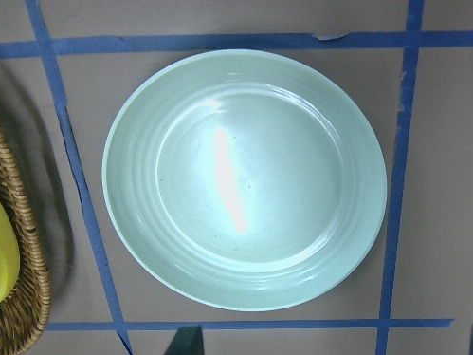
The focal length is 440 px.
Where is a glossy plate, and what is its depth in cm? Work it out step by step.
Pixel: (245, 180)
Opposite edges: (102, 180), (385, 180)
Span in the image = 385 − 102 = 283 px
Physical span ≈ 19.2 cm
Distance from the camera = focal length × physical span / span in the image = 440 × 19.2 / 283 = 29.9 cm
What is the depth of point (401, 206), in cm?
33.9
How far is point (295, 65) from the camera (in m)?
0.27
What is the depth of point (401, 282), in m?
0.37
